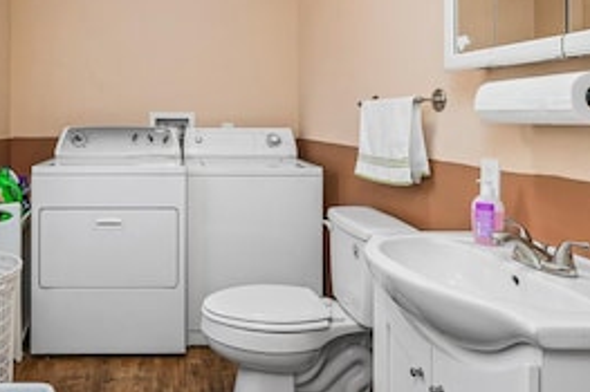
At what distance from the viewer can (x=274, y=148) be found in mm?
3316

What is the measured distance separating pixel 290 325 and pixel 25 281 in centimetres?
154

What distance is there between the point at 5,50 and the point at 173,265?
4.99ft

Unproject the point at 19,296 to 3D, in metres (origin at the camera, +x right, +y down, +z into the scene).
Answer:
(-1.19, 0.43, 2.51)

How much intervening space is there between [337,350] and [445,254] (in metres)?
0.81

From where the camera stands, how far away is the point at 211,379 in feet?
8.72

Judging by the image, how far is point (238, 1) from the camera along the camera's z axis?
339 centimetres

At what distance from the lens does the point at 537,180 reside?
1.60m

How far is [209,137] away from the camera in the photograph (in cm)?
322

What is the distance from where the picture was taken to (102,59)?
10.6 feet

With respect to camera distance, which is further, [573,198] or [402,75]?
[402,75]

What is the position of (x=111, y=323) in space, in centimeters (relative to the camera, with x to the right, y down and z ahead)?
(-86, 58, 277)

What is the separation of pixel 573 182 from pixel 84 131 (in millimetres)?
2334

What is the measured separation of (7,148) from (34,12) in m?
0.79

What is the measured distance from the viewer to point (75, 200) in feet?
8.63

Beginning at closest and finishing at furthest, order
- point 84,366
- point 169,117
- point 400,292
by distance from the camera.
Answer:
point 400,292
point 84,366
point 169,117

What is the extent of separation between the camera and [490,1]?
1.63 meters

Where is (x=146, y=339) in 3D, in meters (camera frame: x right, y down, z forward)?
(-0.70, 0.64, 2.81)

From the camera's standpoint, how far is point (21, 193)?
2720 mm

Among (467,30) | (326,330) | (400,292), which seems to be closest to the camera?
(400,292)

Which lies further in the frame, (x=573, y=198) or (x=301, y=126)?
(x=301, y=126)

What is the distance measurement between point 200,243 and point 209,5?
139 centimetres

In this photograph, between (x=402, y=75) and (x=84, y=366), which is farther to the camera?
(x=84, y=366)
